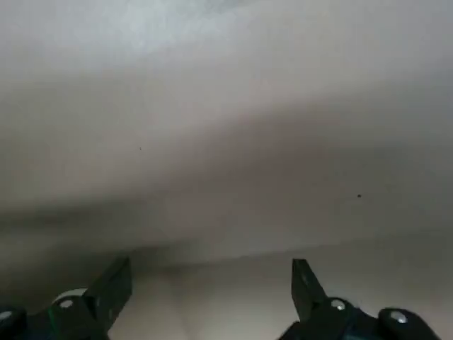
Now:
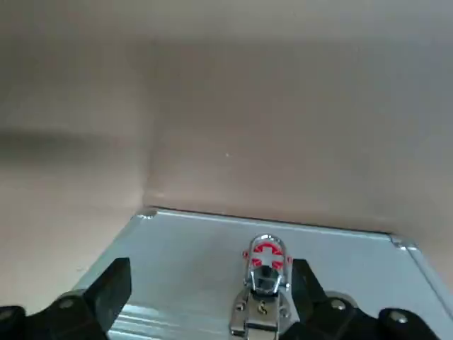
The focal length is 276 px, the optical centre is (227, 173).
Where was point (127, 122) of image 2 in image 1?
[171, 311]
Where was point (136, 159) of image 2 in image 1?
[183, 330]
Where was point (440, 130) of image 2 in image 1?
[368, 281]
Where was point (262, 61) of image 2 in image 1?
[245, 267]
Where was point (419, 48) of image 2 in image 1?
[333, 245]
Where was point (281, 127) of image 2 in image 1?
[269, 297]
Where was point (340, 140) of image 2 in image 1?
hidden
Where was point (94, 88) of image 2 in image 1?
[147, 297]
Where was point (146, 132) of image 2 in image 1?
[185, 314]
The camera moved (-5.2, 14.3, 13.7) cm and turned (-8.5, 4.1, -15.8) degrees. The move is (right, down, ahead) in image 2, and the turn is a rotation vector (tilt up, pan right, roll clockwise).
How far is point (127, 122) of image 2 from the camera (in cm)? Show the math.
Match in image 1: (171, 311)
Lens distortion: small
Corrected for the turn = (171, 311) rotated by (8.5, -4.1, 15.8) degrees = (125, 244)
Shift in y = 244 - 122 = 122 px
Pixels from centre = 244 - 173 = 71 px
Depth = (focal length * move down - pixels from centre * move ahead) / shift = (276 * 14.3 - 71 * 13.7) / 122 = (3946.8 - 972.7) / 122 = 2974.1 / 122 = 24.4 cm
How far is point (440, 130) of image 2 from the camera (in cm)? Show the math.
Match in image 1: (368, 281)
Lens distortion: small
Corrected for the turn = (368, 281) rotated by (8.5, -4.1, 15.8) degrees = (311, 263)
Shift in y = 263 - 130 = 133 px
Pixels from centre = 263 - 173 = 90 px
Depth = (focal length * move down - pixels from centre * move ahead) / shift = (276 * 14.3 - 90 * 13.7) / 133 = (3946.8 - 1233) / 133 = 2713.8 / 133 = 20.4 cm
